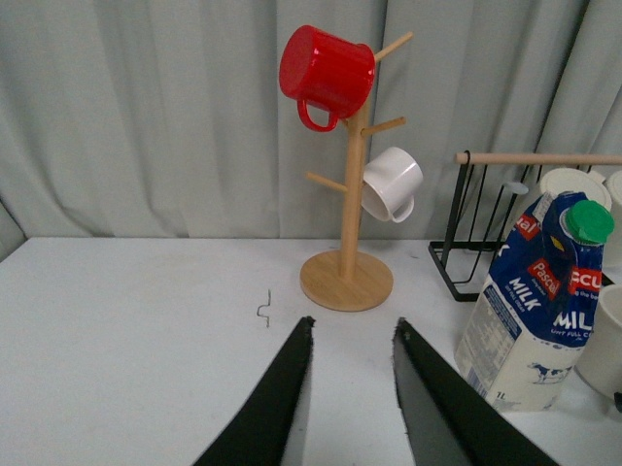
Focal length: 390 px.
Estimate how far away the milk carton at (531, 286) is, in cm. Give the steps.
Physical size ~ 9.7 cm
Edge pixels: (488, 269), (595, 313)
Size in the image = sqrt((595 - 488)**2 + (313 - 269)**2) = 116 px
Distance from the camera = focal length * physical size / size in the image = 390 * 9.7 / 116 = 32.6 cm
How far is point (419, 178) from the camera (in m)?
0.46
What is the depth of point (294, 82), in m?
0.35
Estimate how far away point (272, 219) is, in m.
0.59
